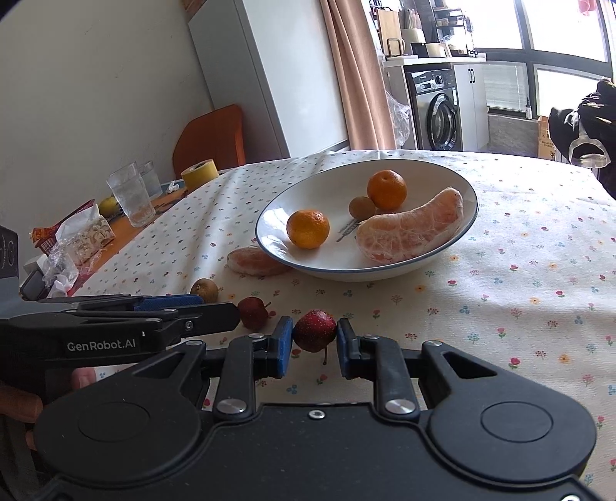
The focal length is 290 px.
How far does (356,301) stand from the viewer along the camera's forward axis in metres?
0.210

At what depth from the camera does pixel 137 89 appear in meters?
0.992

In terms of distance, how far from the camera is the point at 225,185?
50.9 cm

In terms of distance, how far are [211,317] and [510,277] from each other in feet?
0.687

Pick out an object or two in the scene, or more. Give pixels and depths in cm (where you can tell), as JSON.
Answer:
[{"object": "clear ribbed drinking glass", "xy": [131, 194]}, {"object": "large peeled citrus segment", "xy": [411, 231], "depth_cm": 20.9}, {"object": "stem", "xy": [325, 356]}, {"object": "desk", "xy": [538, 239], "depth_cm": 20.4}, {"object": "silver front-loading washing machine", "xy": [436, 111], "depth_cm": 153.2}, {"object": "small brown round fruit", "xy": [361, 208], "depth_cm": 28.3}]

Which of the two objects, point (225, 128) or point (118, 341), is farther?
point (225, 128)

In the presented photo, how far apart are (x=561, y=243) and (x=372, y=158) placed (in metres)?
0.332

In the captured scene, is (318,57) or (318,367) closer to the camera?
(318,367)

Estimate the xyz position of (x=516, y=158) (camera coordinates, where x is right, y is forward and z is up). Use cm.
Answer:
(31.5, 35.4, 15.2)

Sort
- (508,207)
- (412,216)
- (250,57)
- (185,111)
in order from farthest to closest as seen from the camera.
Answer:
(185,111) → (250,57) → (508,207) → (412,216)

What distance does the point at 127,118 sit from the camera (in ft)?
3.316

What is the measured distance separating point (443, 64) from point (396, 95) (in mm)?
570

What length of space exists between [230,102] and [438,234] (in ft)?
4.059

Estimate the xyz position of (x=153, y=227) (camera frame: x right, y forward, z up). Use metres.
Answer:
(-0.287, 0.444, 0.046)

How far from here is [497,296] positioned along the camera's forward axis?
0.174 meters

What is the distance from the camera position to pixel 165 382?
0.061 m

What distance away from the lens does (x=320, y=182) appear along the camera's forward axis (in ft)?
1.095

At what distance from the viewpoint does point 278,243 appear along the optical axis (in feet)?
0.835
